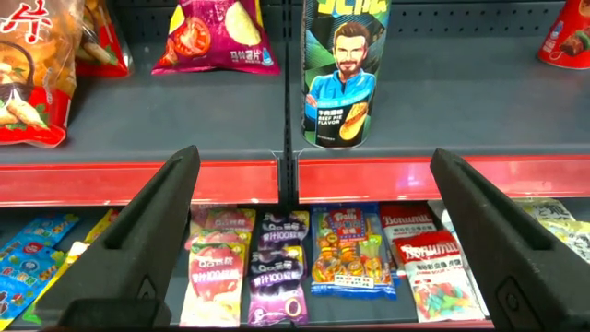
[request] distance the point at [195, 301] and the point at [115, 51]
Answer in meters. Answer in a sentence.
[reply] The point at [115, 51] lies at a distance from the point at [195, 301] of about 0.441 m.
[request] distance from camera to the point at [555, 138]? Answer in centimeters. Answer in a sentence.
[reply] The point at [555, 138] has a depth from the camera of 28.4 cm.
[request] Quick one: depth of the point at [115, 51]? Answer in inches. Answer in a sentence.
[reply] The estimated depth of the point at [115, 51] from the camera is 15.5 in.
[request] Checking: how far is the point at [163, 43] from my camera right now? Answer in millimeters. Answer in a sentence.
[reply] Looking through the camera, the point at [163, 43] is about 462 mm away.
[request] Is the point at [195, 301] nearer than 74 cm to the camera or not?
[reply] yes
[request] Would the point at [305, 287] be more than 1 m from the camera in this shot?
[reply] no
